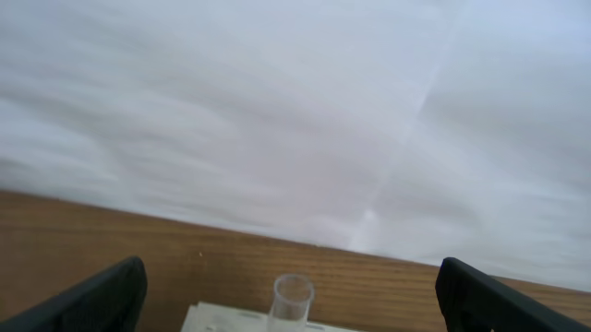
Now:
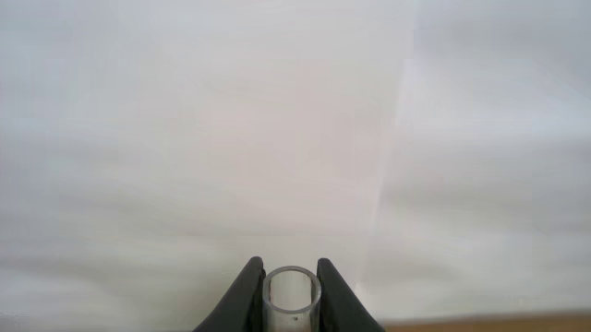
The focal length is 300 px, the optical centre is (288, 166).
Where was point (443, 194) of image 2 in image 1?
[489, 119]
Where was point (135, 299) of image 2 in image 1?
[133, 168]
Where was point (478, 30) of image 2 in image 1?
out of view
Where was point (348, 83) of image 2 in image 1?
out of view
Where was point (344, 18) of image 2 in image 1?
out of view
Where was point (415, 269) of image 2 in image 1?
[431, 203]
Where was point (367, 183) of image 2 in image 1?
[409, 84]
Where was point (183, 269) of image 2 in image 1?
[187, 145]
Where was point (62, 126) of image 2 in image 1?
out of view
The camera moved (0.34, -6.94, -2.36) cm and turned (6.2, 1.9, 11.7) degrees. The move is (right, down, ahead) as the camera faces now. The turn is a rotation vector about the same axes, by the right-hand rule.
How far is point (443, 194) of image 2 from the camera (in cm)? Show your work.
Same point in image 1: (489, 119)
Lens distortion: small
Corrected for the turn = (489, 119) rotated by (-6.2, -1.9, -11.7) degrees = (462, 115)
Parallax in y = 115 - 194 = -79 px
Pixels from centre = 115 - 166 = -51 px
Depth = (focal length * move down - pixels from centre * move ahead) / parallax = (300 * (-6.94) - (-51) * (-2.36)) / (-79) = (-2082 - 120.36) / (-79) = -2202.36 / (-79) = 27.9 cm
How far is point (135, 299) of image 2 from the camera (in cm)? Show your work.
Same point in image 1: (133, 168)
Lens distortion: small
Corrected for the turn = (133, 168) rotated by (-6.2, -1.9, -11.7) degrees = (125, 234)
Parallax in y = 234 - 299 = -65 px
Pixels from centre = 234 - 166 = 68 px
Depth = (focal length * move down - pixels from centre * move ahead) / parallax = (300 * (-6.94) - 68 * (-2.36)) / (-65) = (-2082 - (-160.48)) / (-65) = -1921.52 / (-65) = 29.6 cm
